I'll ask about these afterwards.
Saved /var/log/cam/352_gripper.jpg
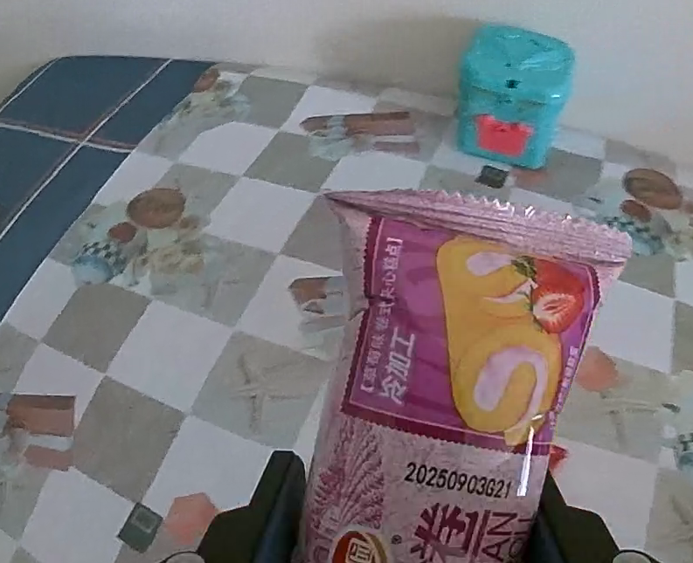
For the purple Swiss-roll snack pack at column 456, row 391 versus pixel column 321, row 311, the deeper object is pixel column 321, row 311.
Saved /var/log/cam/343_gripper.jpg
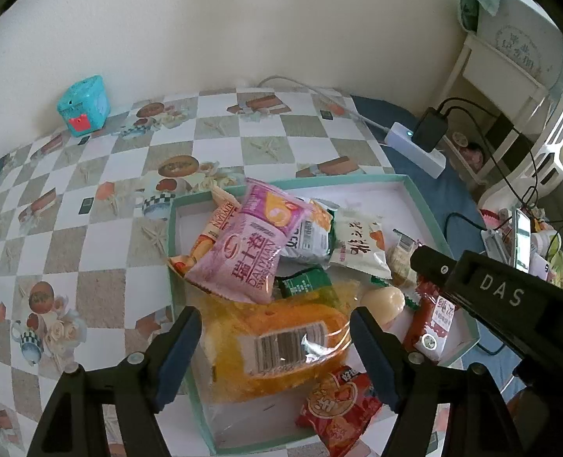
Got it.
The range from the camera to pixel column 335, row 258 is twenty-one centimetres.
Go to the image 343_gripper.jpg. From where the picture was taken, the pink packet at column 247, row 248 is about sixteen centimetres away.
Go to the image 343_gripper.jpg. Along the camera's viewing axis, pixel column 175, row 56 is thirty-one centimetres out.
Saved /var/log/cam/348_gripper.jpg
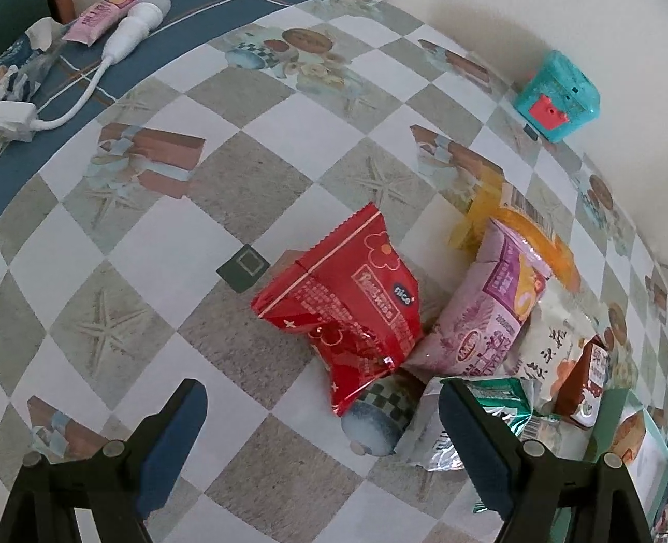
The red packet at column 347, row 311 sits thirteen centimetres from the camera.
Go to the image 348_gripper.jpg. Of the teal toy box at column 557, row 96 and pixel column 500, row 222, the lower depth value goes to pixel column 500, row 222.
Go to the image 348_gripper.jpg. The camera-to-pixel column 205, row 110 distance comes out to twenty centimetres.
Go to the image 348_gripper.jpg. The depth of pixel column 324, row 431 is fifteen centimetres.
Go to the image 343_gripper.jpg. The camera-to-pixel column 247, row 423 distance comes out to fifteen centimetres.
